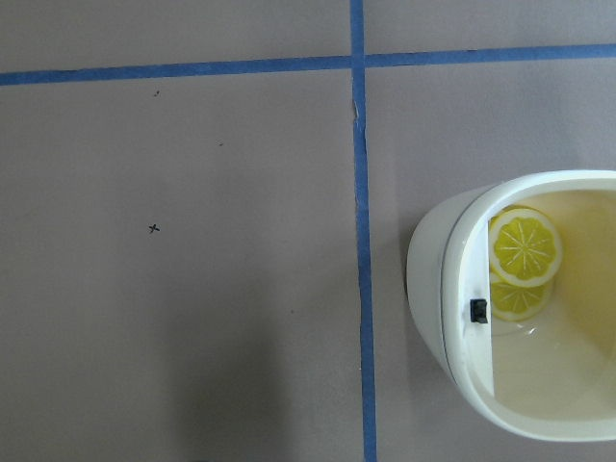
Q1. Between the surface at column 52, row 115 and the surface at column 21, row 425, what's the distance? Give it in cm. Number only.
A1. 25.5

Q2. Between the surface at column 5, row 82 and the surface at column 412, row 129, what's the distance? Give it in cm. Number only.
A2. 32.9

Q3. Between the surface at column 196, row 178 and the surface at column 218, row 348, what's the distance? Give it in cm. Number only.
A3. 13.8

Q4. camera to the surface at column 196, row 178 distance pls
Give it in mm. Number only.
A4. 356

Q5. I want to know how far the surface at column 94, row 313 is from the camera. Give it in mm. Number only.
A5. 361

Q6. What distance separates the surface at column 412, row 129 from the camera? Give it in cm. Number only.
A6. 35.1

